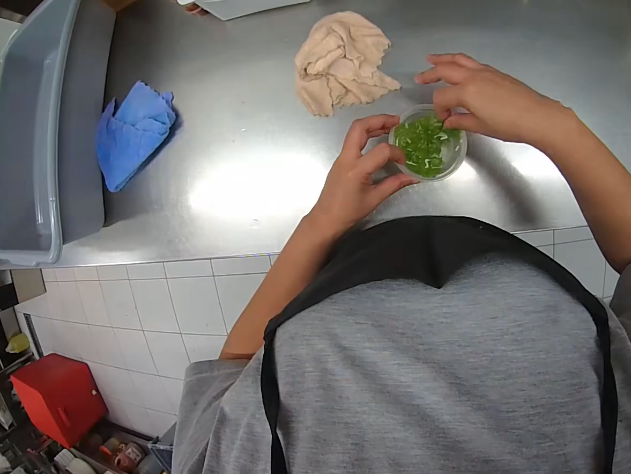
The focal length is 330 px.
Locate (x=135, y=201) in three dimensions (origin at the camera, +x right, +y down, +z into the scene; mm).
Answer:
(-309, -57, 498)

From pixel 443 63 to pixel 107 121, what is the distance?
53.8 cm

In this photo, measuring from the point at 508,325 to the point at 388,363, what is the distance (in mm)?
71

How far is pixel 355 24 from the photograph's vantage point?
36.7 cm

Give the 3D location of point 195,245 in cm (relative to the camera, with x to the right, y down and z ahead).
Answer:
(-18.6, 1.3, 48.5)

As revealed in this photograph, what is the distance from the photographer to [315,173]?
42.5 centimetres

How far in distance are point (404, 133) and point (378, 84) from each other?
0.305ft

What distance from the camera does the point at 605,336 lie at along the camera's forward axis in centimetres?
12.8

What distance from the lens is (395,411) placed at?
0.15 metres

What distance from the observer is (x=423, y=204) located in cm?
40.2

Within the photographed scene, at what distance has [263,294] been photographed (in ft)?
1.18

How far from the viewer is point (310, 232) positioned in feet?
1.13

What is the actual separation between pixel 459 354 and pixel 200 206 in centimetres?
41.5

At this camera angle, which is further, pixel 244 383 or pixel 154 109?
pixel 154 109

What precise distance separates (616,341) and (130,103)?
2.142ft

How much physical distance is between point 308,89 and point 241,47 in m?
0.14

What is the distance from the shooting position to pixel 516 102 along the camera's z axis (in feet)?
0.72

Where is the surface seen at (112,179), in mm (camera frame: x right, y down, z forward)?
(-348, -92, 475)

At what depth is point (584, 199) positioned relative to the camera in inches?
8.77
